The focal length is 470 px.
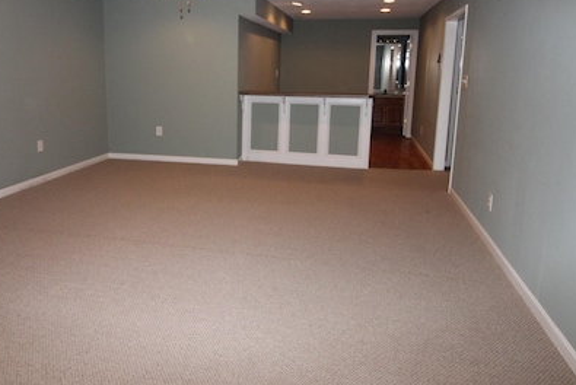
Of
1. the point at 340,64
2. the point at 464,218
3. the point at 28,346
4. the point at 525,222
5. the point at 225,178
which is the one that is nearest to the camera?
the point at 28,346

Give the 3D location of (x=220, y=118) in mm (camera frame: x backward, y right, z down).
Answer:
(-6178, -906, -985)

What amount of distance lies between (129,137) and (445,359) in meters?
5.28

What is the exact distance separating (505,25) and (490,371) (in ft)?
8.22

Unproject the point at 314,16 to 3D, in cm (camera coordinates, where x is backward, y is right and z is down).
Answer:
(-868, 47, -327)

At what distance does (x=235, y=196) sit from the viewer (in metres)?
4.84

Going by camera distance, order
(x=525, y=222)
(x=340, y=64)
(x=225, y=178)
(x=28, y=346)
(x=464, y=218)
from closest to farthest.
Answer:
(x=28, y=346) < (x=525, y=222) < (x=464, y=218) < (x=225, y=178) < (x=340, y=64)

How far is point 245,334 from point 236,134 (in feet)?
13.6

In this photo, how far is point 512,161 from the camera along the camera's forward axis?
330cm

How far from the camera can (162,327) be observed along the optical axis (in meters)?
2.41

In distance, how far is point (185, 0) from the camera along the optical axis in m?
5.74

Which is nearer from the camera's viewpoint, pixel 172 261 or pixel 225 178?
pixel 172 261

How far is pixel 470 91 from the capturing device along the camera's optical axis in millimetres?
4556

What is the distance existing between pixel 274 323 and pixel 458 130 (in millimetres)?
3292

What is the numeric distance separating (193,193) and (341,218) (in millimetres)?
1593

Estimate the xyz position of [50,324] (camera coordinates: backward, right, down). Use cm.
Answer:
(-237, -123, 68)

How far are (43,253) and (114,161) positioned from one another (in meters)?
3.30

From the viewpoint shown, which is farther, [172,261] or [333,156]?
[333,156]

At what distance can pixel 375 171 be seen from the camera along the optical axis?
20.6ft

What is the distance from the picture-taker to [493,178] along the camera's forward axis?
373 centimetres

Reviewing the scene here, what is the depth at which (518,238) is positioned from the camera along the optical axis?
123 inches

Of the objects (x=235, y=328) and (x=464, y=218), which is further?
(x=464, y=218)

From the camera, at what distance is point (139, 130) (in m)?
6.38
